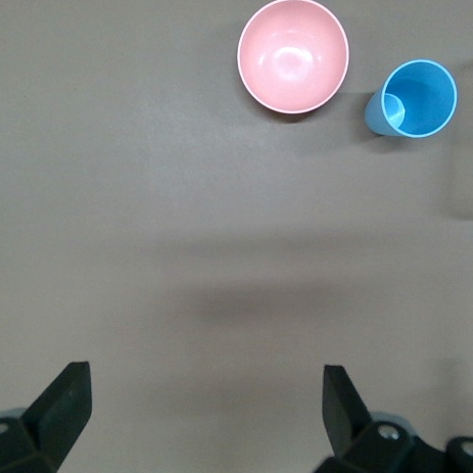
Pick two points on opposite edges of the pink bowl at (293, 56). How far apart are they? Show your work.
Real size ≈ 13.5 cm
Edges: (237, 55), (347, 55)
Size in pixels = 347 − 237 = 110 px
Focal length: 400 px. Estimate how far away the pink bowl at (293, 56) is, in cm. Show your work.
Depth = focal length × real size / size in pixels = 400 × 13.5 / 110 = 49.1 cm
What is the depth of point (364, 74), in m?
0.529
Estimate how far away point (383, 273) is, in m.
0.563
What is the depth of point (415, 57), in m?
0.526
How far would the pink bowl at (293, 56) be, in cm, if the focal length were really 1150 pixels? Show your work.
Depth = focal length × real size / size in pixels = 1150 × 13.5 / 110 = 141.1 cm
